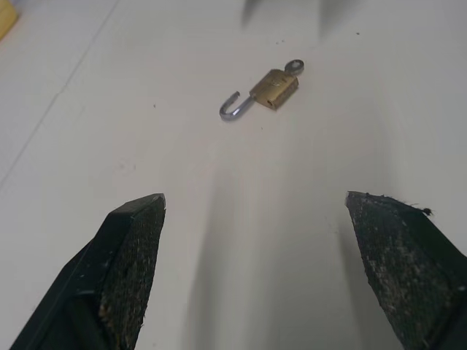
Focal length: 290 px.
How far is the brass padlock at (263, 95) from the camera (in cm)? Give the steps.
Physical span ≈ 5.9 cm
Endpoints: (225, 120), (300, 72)
Span in the image = √((300 − 225)² + (120 − 72)²) = 89 px
Depth = focal length × physical span ÷ span in the image = 290 × 5.9 ÷ 89 = 19.2 cm
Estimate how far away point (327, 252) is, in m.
0.128
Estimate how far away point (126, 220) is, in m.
0.075
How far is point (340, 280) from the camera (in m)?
0.119
